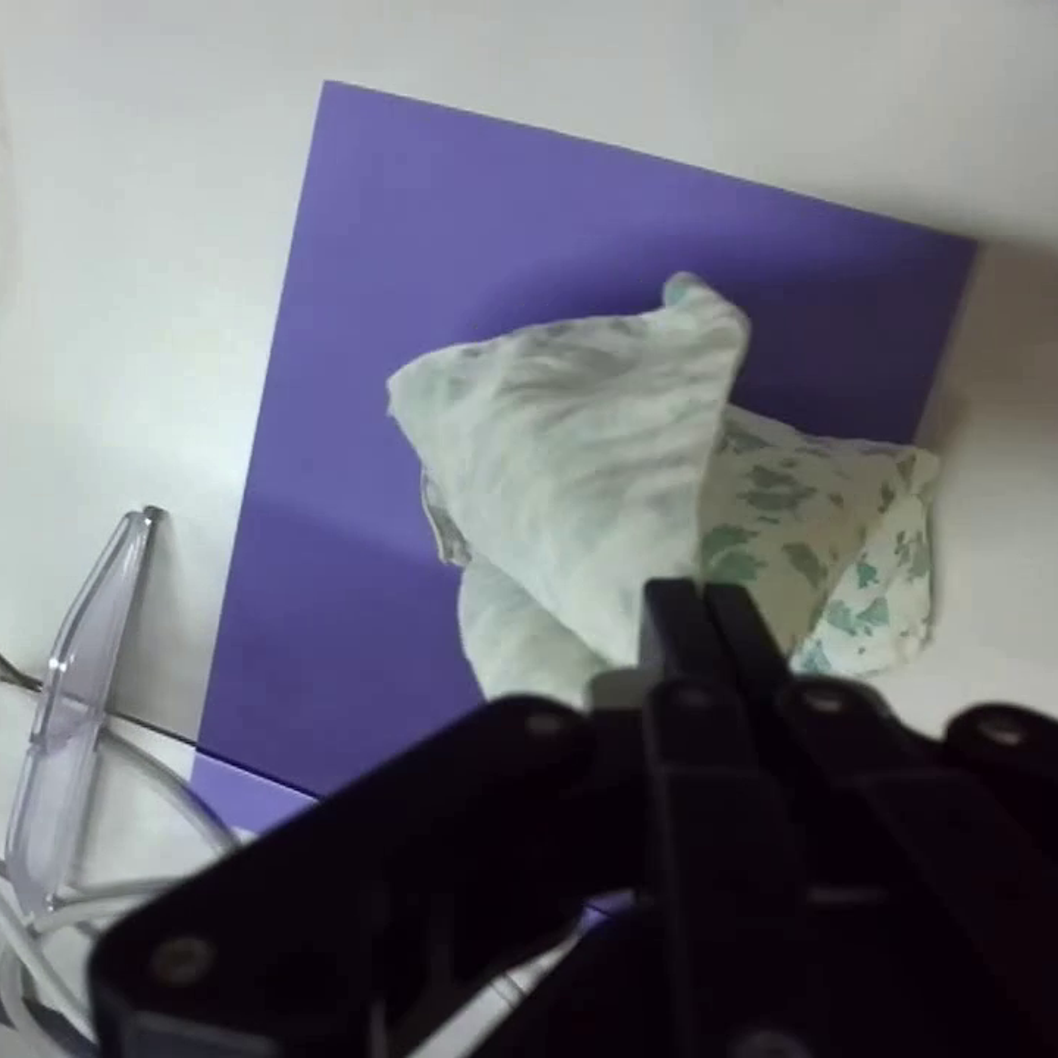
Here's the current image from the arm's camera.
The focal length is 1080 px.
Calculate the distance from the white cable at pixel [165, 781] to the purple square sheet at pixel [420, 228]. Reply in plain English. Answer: That's roughly 276 millimetres.
